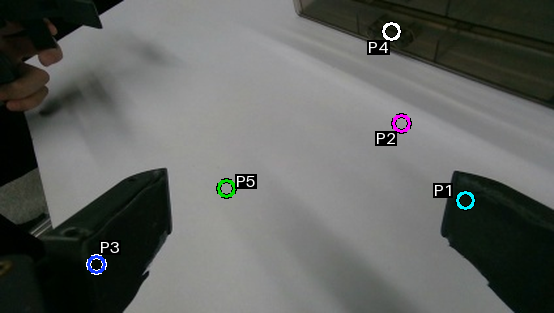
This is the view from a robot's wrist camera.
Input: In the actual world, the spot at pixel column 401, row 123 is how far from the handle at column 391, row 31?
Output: 79 millimetres
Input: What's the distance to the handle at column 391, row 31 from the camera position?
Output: 216 millimetres
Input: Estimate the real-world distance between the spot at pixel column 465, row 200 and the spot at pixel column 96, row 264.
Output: 92 millimetres
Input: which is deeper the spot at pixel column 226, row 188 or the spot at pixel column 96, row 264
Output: the spot at pixel column 226, row 188
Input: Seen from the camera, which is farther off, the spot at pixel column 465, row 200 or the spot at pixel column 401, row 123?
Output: the spot at pixel column 401, row 123
